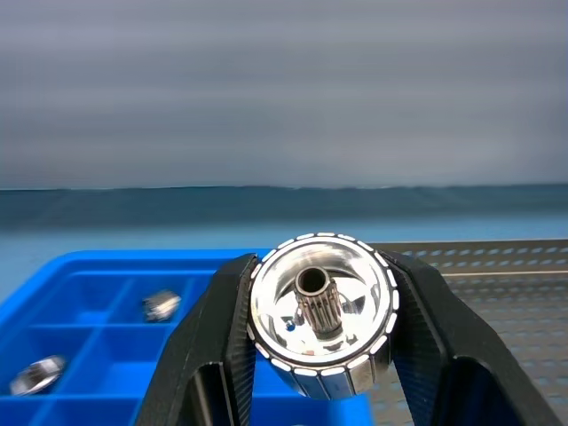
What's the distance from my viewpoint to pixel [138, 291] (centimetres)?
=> 27.9 cm
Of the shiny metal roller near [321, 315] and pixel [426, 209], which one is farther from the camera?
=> pixel [426, 209]
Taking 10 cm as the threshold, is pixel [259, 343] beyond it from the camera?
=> no
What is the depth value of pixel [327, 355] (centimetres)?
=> 7.3 cm
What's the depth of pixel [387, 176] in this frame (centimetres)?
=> 55.3 cm
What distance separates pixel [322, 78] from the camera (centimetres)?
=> 47.2 cm
